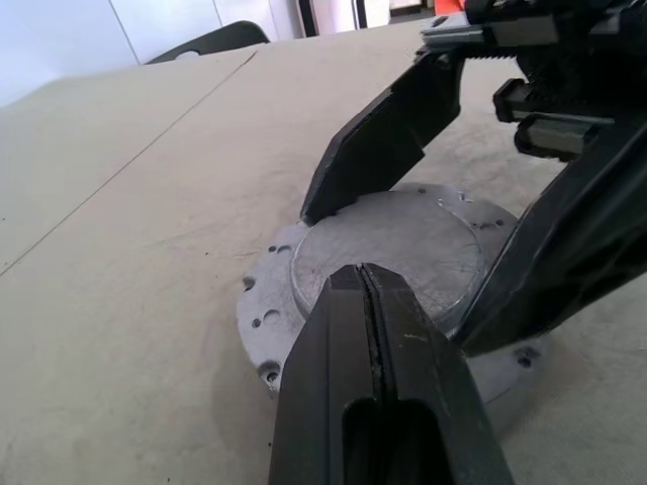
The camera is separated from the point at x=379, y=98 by 0.137 meters.
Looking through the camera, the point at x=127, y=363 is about 0.146 meters away.
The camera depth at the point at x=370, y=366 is 0.061 meters.
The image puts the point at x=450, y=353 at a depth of 0.067 meters.
